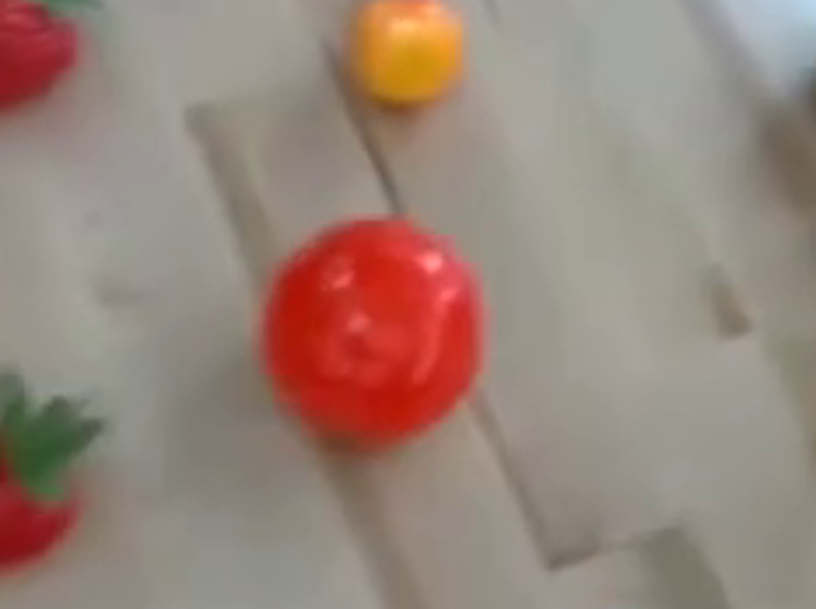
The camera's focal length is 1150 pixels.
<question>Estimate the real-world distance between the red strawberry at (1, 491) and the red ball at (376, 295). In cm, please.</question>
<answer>9.2 cm.</answer>
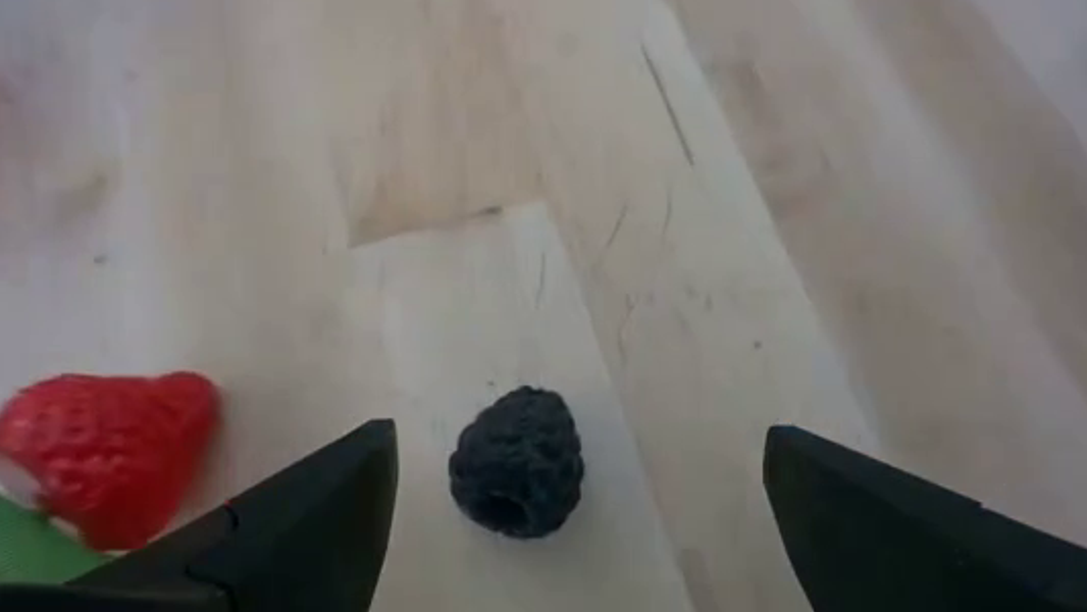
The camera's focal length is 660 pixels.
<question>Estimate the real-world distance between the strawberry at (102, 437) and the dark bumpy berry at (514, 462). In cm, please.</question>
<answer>6.5 cm.</answer>
